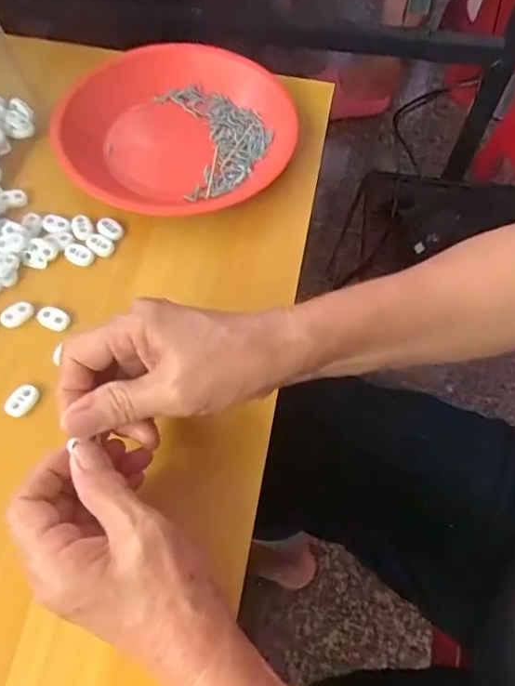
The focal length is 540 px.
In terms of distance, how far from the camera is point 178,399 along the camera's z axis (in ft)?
0.897

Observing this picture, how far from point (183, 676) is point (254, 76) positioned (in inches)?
17.98

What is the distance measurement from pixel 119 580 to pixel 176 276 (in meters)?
0.231

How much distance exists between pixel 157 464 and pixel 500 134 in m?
1.162

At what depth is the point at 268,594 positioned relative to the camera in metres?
0.782

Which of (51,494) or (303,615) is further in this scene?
(303,615)

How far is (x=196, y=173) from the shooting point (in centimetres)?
44.9

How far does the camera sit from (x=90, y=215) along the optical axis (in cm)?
43.4

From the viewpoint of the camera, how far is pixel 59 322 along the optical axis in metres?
0.381

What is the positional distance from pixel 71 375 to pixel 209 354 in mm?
74

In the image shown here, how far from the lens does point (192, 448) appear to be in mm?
360

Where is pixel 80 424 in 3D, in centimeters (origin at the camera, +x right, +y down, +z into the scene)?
(-9.2, 4.2, 28.1)

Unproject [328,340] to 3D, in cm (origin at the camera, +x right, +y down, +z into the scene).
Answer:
(3.8, -0.1, 29.1)

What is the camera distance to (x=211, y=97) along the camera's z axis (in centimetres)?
49.4

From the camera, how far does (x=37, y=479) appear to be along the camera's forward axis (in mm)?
271

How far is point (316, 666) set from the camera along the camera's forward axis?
74.1cm

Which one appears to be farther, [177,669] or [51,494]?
[51,494]

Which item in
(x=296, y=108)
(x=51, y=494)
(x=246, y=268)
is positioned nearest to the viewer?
(x=51, y=494)

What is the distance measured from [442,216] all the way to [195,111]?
34.2 centimetres

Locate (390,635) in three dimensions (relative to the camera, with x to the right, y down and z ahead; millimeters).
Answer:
(191, 419, 764)

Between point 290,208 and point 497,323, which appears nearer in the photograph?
point 497,323

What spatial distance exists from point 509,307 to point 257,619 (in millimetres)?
629

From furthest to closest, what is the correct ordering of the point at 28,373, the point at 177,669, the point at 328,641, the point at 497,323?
1. the point at 328,641
2. the point at 28,373
3. the point at 497,323
4. the point at 177,669
